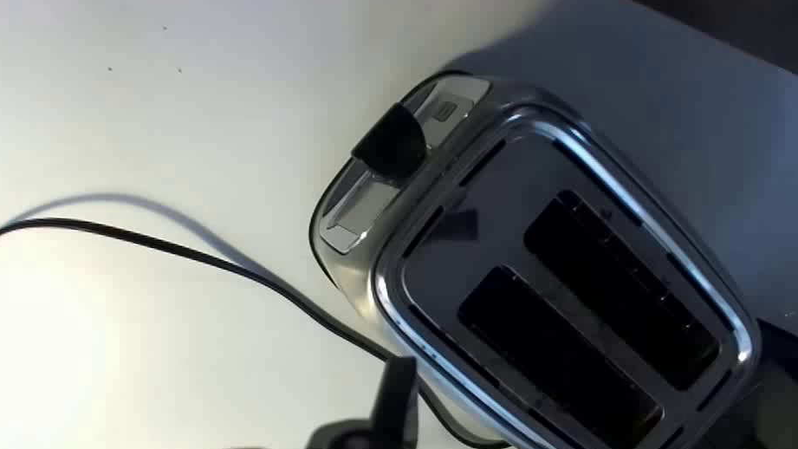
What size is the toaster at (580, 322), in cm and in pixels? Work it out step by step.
Real size ≈ 25.5 cm
Endpoints: (373, 125), (699, 435)
Size in the image = √((699 − 373)² + (435 − 125)²) = 450 px
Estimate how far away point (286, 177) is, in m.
0.45
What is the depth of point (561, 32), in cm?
46.7
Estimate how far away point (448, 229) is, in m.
0.31
